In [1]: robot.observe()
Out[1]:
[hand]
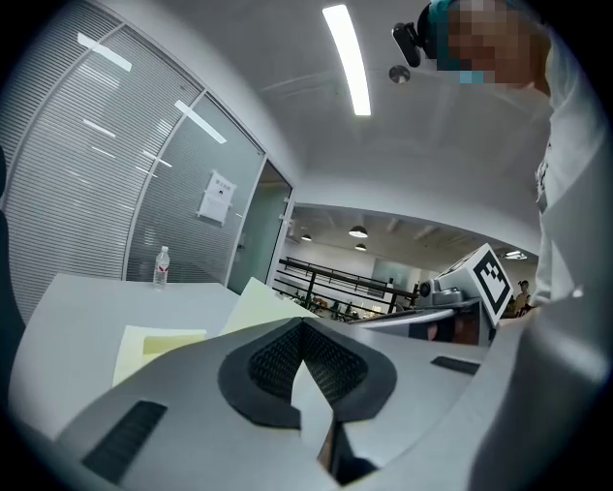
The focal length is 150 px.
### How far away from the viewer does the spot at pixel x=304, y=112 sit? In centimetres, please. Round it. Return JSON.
{"result_cm": 200}

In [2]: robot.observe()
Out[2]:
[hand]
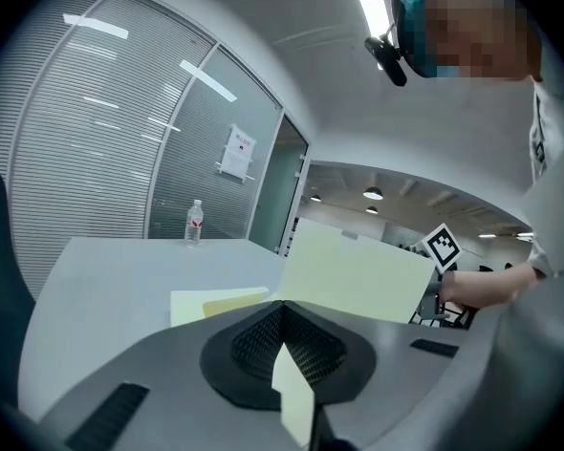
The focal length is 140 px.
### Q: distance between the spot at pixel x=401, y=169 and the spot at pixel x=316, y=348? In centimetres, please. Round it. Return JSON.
{"result_cm": 259}

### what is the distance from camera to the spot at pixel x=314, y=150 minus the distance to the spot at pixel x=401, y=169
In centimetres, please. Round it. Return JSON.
{"result_cm": 74}

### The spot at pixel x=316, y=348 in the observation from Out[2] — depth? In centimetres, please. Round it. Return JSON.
{"result_cm": 6}

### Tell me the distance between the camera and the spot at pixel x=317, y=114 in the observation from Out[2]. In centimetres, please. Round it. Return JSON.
{"result_cm": 228}

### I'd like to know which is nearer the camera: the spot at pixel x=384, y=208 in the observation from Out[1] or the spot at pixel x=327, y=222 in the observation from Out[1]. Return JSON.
{"result": "spot at pixel x=384, y=208 in the observation from Out[1]"}

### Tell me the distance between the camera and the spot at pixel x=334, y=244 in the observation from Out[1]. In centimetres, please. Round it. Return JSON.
{"result_cm": 534}

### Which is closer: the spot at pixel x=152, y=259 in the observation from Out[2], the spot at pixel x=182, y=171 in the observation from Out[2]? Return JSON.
{"result": "spot at pixel x=152, y=259 in the observation from Out[2]"}

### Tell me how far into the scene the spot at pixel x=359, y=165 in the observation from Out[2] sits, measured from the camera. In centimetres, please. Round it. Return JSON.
{"result_cm": 207}

